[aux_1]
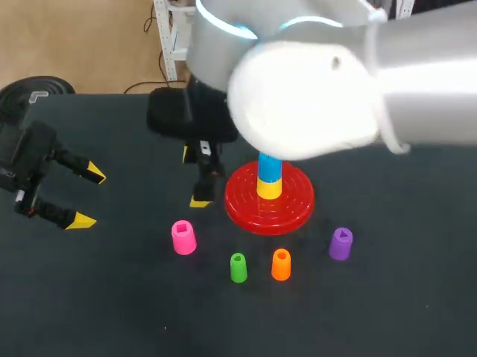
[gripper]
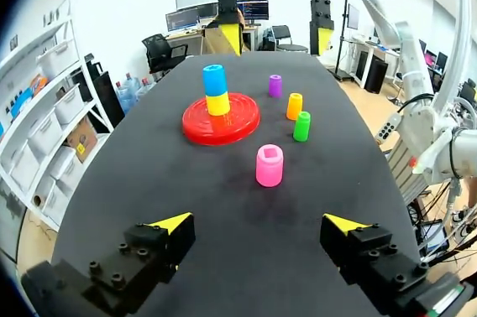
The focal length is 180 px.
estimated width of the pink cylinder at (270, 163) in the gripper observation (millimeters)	39
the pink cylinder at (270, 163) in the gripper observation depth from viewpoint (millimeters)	232
